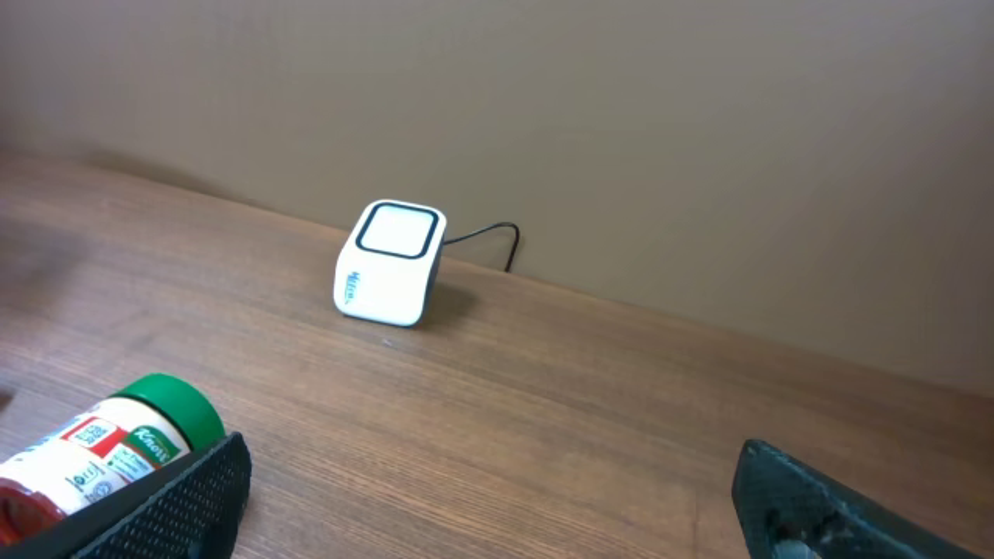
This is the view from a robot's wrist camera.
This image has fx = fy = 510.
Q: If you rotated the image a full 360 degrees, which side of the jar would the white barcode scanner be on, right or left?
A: Right.
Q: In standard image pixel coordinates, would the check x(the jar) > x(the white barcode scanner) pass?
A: No.
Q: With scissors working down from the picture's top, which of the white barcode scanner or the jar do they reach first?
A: The white barcode scanner.
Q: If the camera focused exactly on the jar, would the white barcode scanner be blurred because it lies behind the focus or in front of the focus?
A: Behind the focus.
